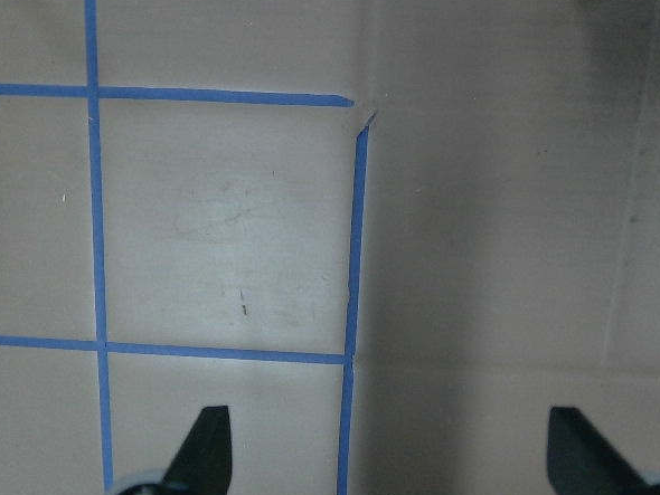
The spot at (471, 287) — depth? Approx. 47.2 centimeters
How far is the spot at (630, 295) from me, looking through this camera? Approx. 46.7 centimeters
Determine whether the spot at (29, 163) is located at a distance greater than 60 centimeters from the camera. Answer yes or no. No
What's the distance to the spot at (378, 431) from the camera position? Approx. 50.1 centimeters
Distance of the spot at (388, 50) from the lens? Approx. 44.0 centimeters
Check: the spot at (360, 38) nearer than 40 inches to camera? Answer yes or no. Yes
